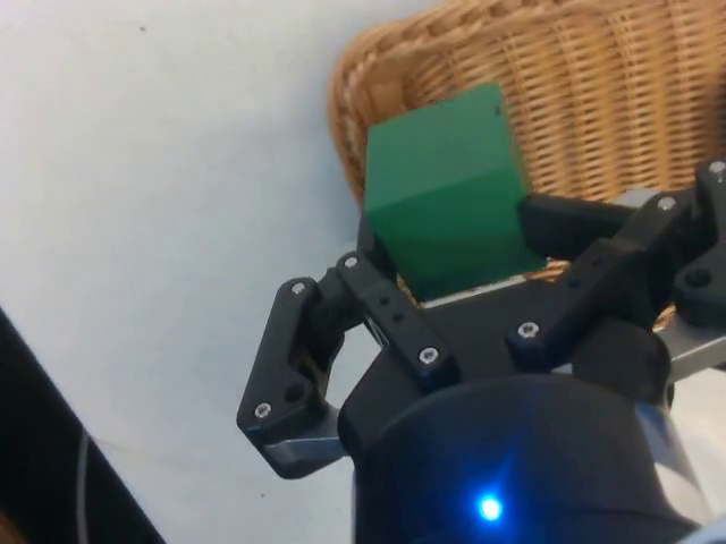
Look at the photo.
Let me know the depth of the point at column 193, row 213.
41.6 cm
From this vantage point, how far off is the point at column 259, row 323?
47.1 cm
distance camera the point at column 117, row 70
36.2 cm
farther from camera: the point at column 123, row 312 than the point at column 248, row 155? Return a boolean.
True
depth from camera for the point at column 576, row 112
34.3 cm
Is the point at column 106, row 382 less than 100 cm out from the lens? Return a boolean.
True
